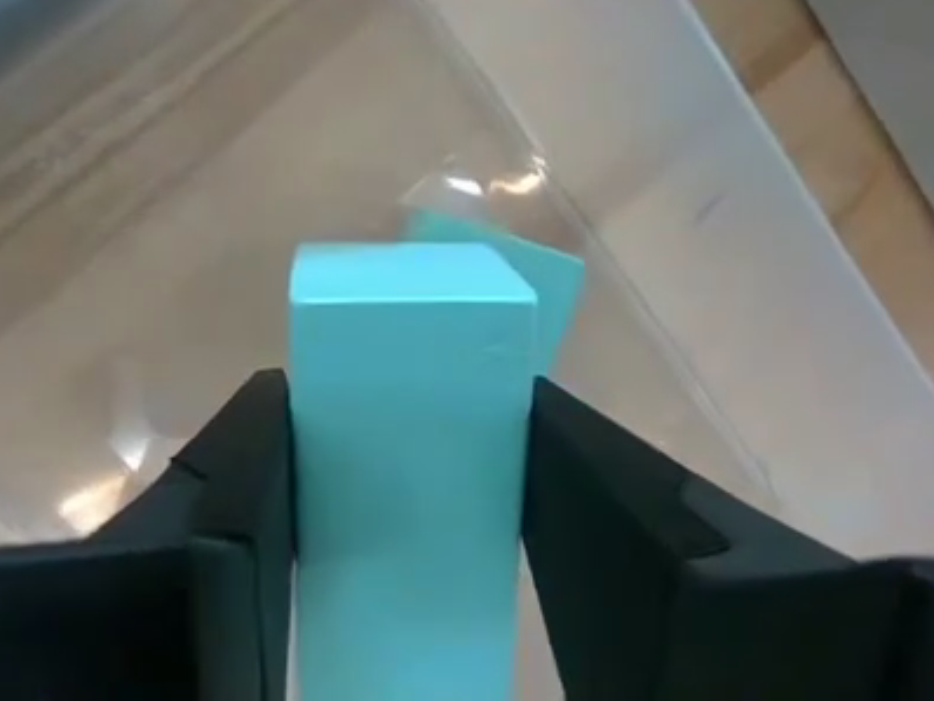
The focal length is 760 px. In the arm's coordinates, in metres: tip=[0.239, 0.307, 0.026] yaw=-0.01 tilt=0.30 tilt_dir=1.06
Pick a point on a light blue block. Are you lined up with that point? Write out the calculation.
Light blue block: at (414, 312)
Going straight down, the gripper lands at: (434, 418)
Gap right in the image ≈ -0.007 m
Gap up in the image ≈ 0.017 m
Image right, in the arm's axes = (cos(yaw), sin(yaw)) = (cos(-0.01), sin(-0.01)) = (1.000, -0.010)
Image up, in the arm's axes = (-sin(yaw), cos(yaw)) = (0.010, 1.000)
Move = gap right × image right + gap up × image up = -0.007 × (1.000, -0.010) + 0.017 × (0.010, 1.000) = (-0.007, 0.017) m
Goal = tip + move = (0.239, 0.307) + (-0.007, 0.017) = (0.232, 0.324) m
Length of the move = √((-0.007)² + 0.017²) = 0.018 m
Lined up (within 0.02 m)? 0.018 < 0.02, so yes
